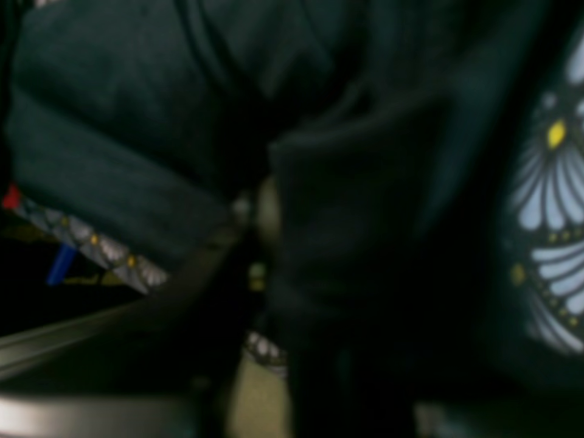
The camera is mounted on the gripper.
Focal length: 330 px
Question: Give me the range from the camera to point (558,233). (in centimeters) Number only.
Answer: 7.8

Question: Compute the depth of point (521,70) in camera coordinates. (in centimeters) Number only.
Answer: 7.7

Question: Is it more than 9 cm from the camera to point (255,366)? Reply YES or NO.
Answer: YES

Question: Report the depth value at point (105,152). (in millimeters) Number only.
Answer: 159

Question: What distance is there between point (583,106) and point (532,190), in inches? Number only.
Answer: 0.9

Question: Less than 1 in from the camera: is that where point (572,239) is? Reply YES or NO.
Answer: NO

